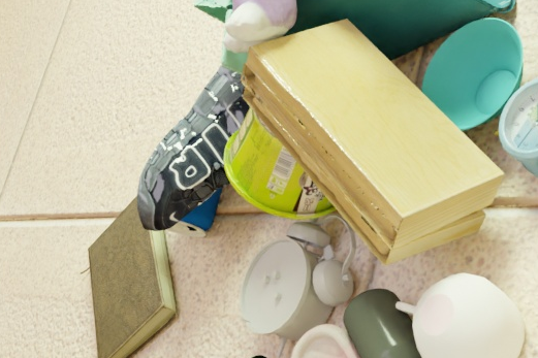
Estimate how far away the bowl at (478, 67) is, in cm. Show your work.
Endpoints: (439, 108), (517, 31)
Real size ≈ 10.8 cm
Size in pixels = √((517 - 439)² + (108 - 31)²) = 110 px
Focal length ≈ 950 px
Distance from the camera = focal length · real size / size in pixels = 950 · 10.8 / 110 = 93.3 cm
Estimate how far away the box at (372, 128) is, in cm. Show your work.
Endpoints: (284, 36), (460, 237)
Real size ≈ 25.8 cm
Size in pixels = √((460 - 284)² + (237 - 36)²) = 267 px
Distance from the camera = focal length · real size / size in pixels = 950 · 25.8 / 267 = 91.8 cm
